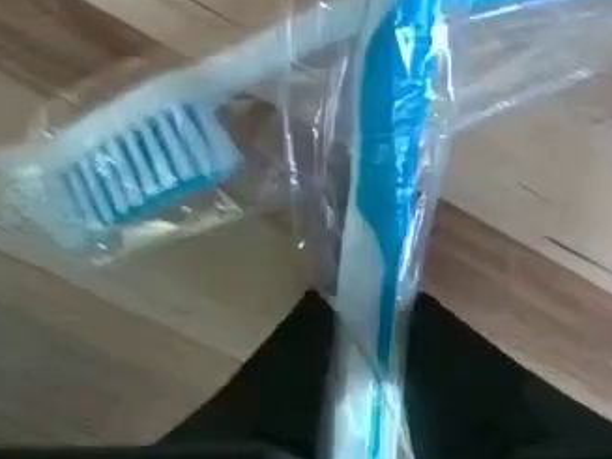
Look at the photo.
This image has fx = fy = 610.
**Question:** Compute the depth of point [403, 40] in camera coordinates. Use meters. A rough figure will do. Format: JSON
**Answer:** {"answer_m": 0.09}

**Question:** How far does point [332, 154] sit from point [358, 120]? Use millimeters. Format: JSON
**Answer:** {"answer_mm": 7}

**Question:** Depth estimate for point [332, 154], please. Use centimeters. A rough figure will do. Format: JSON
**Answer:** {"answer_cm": 10}

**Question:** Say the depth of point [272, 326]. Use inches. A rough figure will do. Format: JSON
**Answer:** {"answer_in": 4}

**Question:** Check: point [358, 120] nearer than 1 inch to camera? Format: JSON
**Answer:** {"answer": false}

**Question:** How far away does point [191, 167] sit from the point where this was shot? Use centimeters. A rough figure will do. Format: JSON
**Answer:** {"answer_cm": 9}

